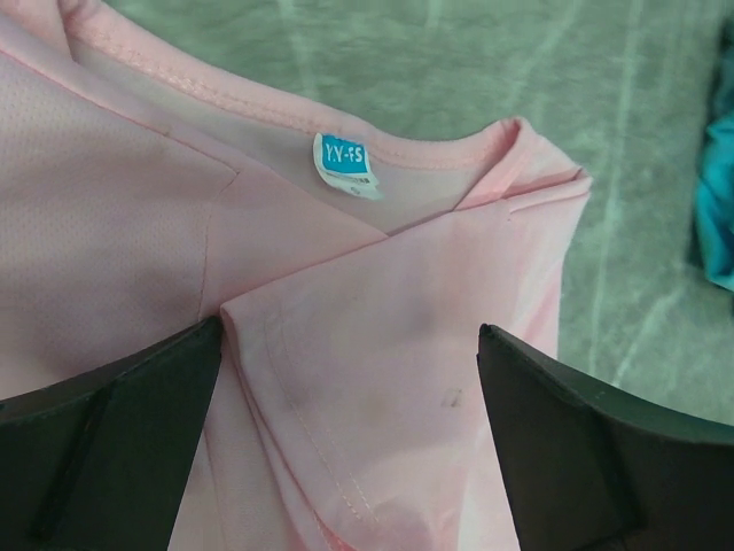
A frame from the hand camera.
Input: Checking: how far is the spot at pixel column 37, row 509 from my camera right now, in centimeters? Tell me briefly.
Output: 6.8 cm from the camera.
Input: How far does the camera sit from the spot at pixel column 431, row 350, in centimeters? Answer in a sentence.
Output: It's about 19.9 cm away.
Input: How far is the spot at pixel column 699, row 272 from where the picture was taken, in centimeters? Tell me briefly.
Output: About 33.5 cm.
